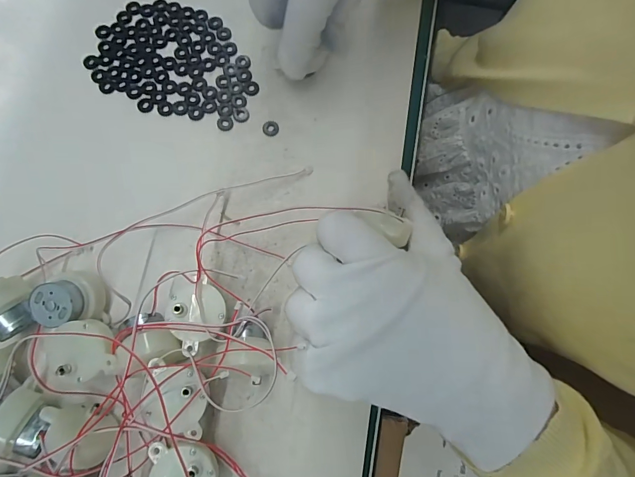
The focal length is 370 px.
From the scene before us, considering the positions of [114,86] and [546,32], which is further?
[114,86]

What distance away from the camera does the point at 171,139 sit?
242 mm

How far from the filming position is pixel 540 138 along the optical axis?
0.22 meters

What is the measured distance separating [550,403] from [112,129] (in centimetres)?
29.6

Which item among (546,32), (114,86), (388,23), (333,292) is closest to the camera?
(333,292)

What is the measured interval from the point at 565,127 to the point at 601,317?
100 millimetres

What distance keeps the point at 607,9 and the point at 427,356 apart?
7.12 inches

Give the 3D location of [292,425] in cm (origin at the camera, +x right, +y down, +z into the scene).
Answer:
(-1.5, 10.6, 20.2)

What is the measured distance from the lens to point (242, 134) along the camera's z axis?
246 mm

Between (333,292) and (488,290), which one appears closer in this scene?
(333,292)

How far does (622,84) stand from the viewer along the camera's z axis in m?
0.18

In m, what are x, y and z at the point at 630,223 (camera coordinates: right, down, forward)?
(0.137, -0.006, 0.175)

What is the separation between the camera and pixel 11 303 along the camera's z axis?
182mm

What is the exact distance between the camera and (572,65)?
20.0cm

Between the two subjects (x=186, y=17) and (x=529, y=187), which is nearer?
(x=529, y=187)

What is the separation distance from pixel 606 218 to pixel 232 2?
0.27 metres

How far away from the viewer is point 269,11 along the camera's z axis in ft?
0.69

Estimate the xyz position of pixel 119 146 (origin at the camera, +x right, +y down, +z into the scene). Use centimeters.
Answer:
(-13.2, -6.1, 23.5)

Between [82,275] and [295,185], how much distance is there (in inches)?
5.51

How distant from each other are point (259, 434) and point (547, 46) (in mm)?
261

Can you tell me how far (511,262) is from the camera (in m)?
0.24

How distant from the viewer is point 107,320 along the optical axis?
20.3 centimetres

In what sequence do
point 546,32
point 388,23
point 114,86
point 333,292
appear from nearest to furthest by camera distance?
point 333,292 < point 546,32 < point 114,86 < point 388,23
